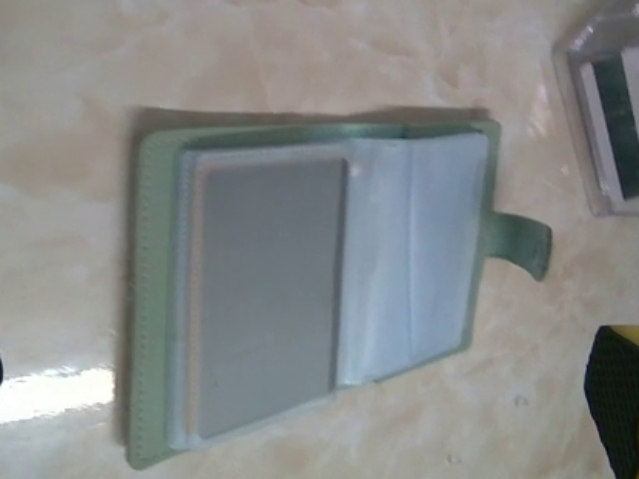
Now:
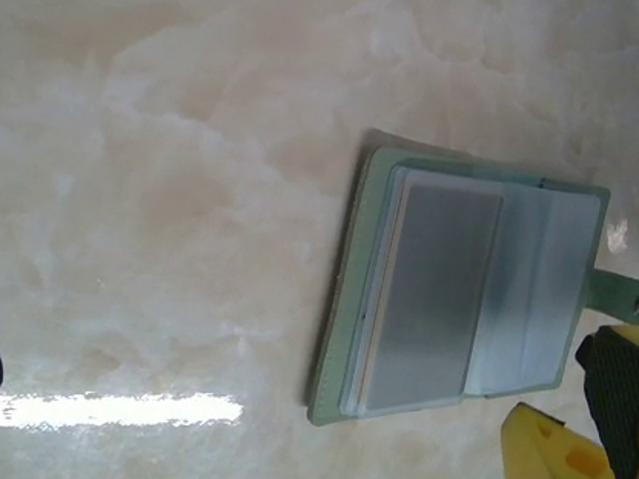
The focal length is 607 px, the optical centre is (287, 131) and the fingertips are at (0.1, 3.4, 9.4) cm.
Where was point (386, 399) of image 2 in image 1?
[225, 423]
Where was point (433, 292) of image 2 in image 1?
[270, 285]
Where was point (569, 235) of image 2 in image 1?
[450, 184]
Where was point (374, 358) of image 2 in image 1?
[197, 382]
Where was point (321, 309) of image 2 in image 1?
[121, 335]
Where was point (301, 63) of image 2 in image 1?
[10, 43]
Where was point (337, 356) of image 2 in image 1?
[150, 389]
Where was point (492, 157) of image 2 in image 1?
[334, 112]
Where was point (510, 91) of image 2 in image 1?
[345, 28]
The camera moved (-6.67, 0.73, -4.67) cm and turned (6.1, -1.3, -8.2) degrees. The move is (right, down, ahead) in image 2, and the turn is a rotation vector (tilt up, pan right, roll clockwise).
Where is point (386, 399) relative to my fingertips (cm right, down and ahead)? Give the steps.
Match in image 1: (225, 423)
Lens distortion: small
Without the rotation = (225, 423) rotated by (-6.1, 1.3, 8.2) degrees = (188, 494)
Disparity in x = 188 - 386 = -198 px
Pixels from centre = 188 - 287 = -99 px
Depth = (focal length * move right - pixels from centre * move ahead) / disparity = (607 * (-6.67) - (-99) * (-4.67)) / (-198) = (-4048.69 - 462.33) / (-198) = -4511.02 / (-198) = 22.8 cm
Right of the camera = (x - centre x) * depth / focal length = (386 - 287) * 22.8 / 607 = 3.7 cm
Down from the camera = (y - centre y) * depth / focal length = (399 - 131) * 22.8 / 607 = 10.1 cm
Offset = (right, down, depth) - fingertips = (3.7, 10.1, 22.8) - (0.1, 3.4, 9.4) = (3.6, 6.7, 13.4) cm
Between the fingers? no
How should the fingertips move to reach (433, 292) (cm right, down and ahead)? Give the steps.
Match in image 1: (270, 285)
Lens distortion: small
Without the rotation = (270, 285) rotated by (-6.1, 1.3, 8.2) degrees = (256, 352)
Disparity in x = 256 - 433 = -177 px
Pixels from centre = 256 - 287 = -31 px
Depth = (focal length * move right - pixels from centre * move ahead) / disparity = (607 * (-6.67) - (-31) * (-4.67)) / (-177) = (-4048.69 - 144.77) / (-177) = -4193.46 / (-177) = 23.7 cm
Right of the camera = (x - centre x) * depth / focal length = (433 - 287) * 23.7 / 607 = 5.7 cm
Down from the camera = (y - centre y) * depth / focal length = (292 - 131) * 23.7 / 607 = 6.3 cm
Offset = (right, down, depth) - fingertips = (5.7, 6.3, 23.7) - (0.1, 3.4, 9.4) = (5.6, 2.9, 14.3) cm
Between the fingers? no
